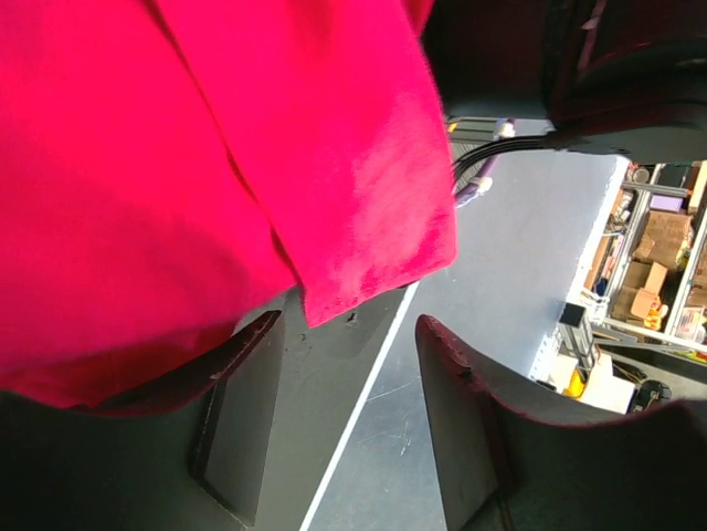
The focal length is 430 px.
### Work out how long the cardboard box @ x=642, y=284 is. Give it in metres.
0.328m

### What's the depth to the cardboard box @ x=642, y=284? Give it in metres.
2.346m

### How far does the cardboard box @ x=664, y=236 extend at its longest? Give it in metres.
0.280m

